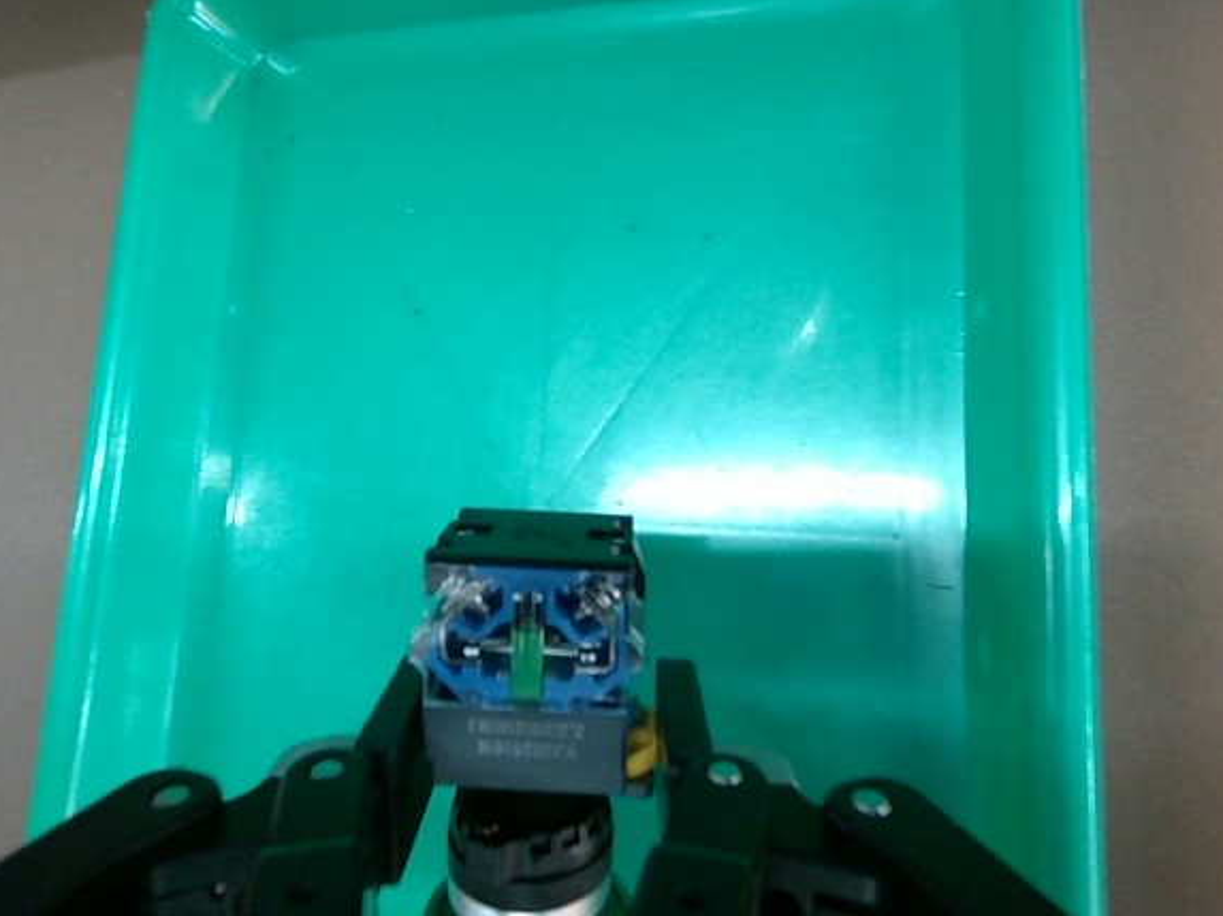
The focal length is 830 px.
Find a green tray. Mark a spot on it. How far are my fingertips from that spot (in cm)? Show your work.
Where the fingertips would meet: pixel (553, 707), depth ≈ 16.4 cm
Green tray: pixel (660, 206), depth ≈ 22.5 cm
Forward = object depth - fingertip depth = 22.5 - 16.4 = 6.1 cm
Right of the fingertips ≈ 2.5 cm
Down from the fingertips ≈ -11.4 cm
Straight-line distance = √(forward² + right² + down²) = √(6.1² + 2.5² + (-11.4)²) = 13.2 cm
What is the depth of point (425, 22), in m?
0.252
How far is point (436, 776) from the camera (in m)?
0.132
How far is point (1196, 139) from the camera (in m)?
0.197
